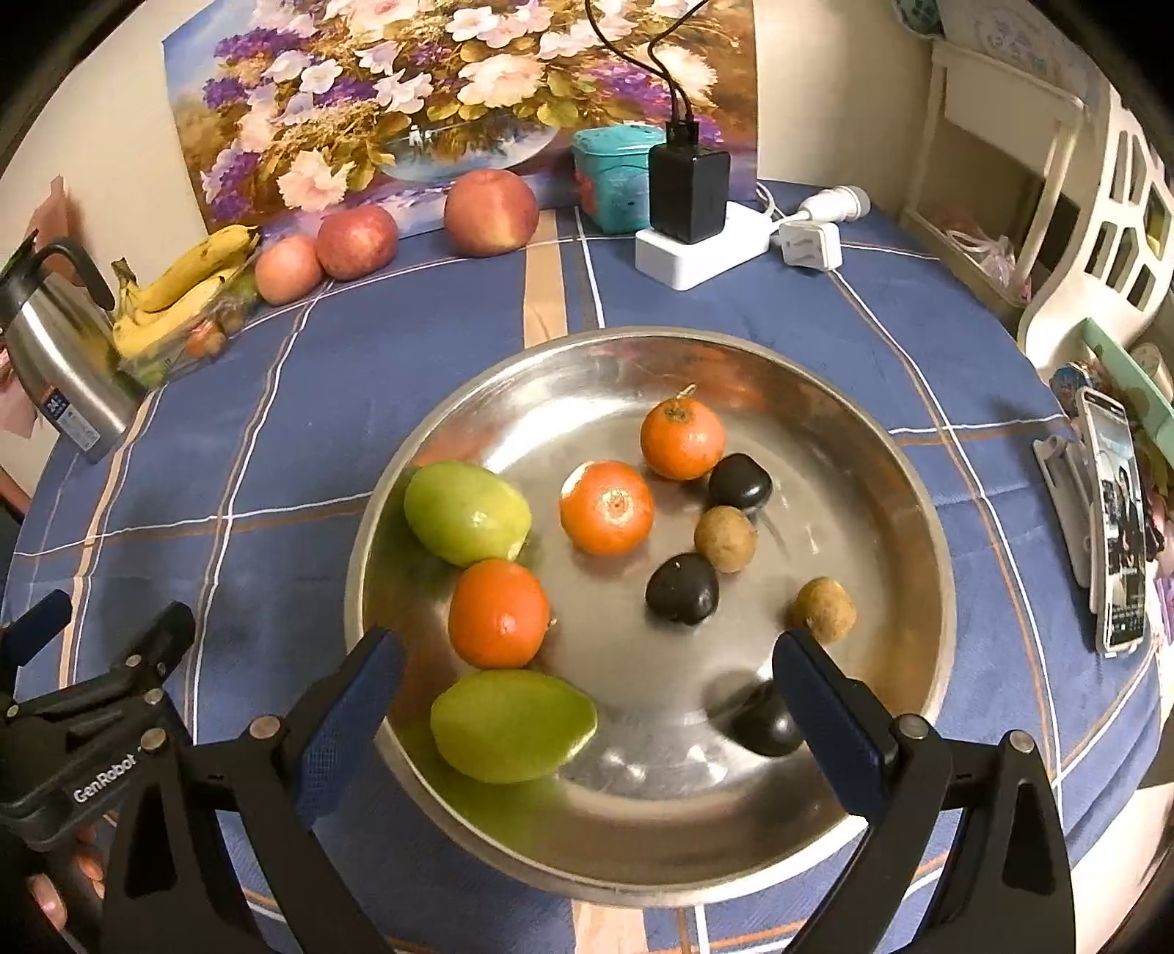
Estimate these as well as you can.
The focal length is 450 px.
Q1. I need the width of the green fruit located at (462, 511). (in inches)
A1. That'd be about 1.9 inches.

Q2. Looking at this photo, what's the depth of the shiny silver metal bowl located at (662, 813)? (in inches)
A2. 5.0 inches, roughly.

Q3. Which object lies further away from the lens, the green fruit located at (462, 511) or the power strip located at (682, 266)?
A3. Probably the power strip.

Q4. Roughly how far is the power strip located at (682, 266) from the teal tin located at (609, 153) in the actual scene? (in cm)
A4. Close to 11.3 centimetres.

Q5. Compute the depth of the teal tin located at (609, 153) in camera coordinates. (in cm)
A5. Somewhere near 25.7 centimetres.

